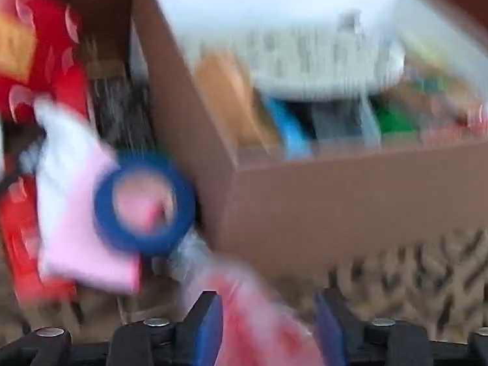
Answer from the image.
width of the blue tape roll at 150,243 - 2.2 inches.
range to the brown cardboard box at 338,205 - 10.7 inches.
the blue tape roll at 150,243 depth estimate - 9.9 inches.
